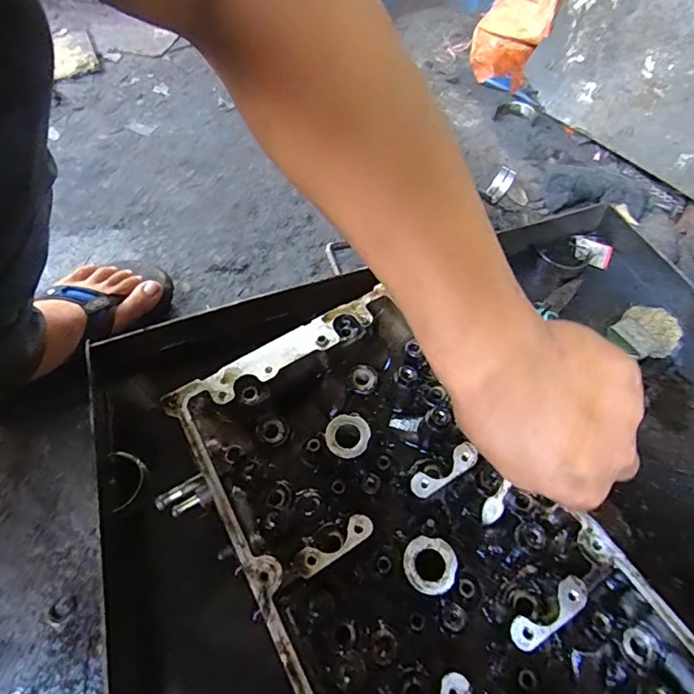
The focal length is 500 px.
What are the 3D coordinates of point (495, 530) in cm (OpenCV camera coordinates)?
(11.3, 13.8, 40.7)

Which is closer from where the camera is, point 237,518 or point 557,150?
point 237,518

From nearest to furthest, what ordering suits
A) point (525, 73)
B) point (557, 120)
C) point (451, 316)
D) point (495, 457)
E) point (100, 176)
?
point (451, 316), point (495, 457), point (100, 176), point (557, 120), point (525, 73)

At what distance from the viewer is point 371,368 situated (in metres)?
0.478

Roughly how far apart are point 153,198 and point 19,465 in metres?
0.410

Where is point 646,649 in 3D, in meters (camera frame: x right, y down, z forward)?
(0.194, 0.193, 0.355)

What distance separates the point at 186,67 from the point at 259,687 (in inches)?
42.69

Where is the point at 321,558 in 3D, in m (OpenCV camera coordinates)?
(-0.018, 0.142, 0.363)

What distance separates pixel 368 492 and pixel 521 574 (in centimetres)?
12.4

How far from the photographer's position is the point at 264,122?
21.6 cm

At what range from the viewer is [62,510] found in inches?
19.56

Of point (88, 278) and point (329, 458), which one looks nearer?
point (329, 458)

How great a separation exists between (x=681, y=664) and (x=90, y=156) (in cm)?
93.2

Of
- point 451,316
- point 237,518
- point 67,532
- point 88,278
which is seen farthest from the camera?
point 88,278

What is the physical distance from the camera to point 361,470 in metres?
0.427

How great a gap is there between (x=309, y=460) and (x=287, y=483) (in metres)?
0.027

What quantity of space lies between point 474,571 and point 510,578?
2.5 centimetres

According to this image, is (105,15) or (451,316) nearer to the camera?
(451,316)

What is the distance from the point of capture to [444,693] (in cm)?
32.3

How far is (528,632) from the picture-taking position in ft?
1.112

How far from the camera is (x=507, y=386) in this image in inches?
9.24

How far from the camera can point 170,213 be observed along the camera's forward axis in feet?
2.335

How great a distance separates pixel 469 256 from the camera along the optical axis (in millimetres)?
225
